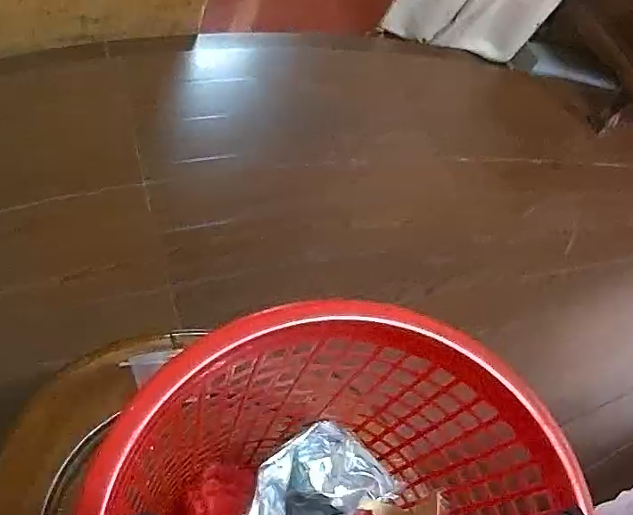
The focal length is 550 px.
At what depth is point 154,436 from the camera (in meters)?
0.17

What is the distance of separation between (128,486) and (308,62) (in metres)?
1.23

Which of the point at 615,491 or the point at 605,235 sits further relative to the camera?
the point at 605,235

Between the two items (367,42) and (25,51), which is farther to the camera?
(367,42)

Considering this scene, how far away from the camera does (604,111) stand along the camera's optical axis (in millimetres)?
1503

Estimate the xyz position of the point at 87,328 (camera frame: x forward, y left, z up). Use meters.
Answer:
(0.712, 0.317, -0.087)

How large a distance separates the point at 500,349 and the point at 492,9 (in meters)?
1.09

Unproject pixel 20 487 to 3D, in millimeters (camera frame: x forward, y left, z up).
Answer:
(272, 180, -126)

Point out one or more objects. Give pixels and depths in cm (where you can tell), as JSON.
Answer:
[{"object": "crumpled foil wrapper", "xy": [313, 478]}, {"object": "dark floor", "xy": [358, 175], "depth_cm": 106.1}, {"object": "red basket", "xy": [358, 353]}]

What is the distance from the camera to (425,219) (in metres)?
1.05

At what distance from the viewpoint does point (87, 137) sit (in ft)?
2.96

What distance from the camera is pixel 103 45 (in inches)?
42.91

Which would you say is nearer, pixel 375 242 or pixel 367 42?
pixel 375 242

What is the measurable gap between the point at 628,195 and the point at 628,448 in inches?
30.15

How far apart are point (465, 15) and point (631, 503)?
1.47 m

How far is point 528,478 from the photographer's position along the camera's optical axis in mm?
214

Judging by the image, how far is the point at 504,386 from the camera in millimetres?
210

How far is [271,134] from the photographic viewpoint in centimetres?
105.6
